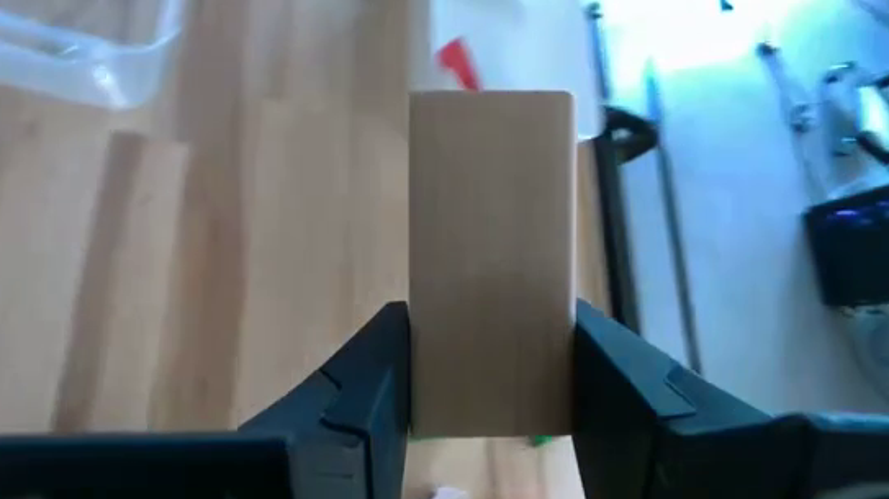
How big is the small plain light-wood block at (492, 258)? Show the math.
Actual size ≈ 5.9 cm
Endpoints: (492, 92), (492, 434)
Size in the image = 434 - 92 = 342 px
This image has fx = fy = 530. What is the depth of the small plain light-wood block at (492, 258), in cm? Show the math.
Distance = focal length · actual size / size in the image = 530 · 5.9 / 342 = 9.1 cm
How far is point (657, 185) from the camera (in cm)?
203.6
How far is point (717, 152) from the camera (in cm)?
232.6
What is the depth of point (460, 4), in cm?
49.3
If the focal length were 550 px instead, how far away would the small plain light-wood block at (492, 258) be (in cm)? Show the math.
Distance = focal length · actual size / size in the image = 550 · 5.9 / 342 = 9.5 cm
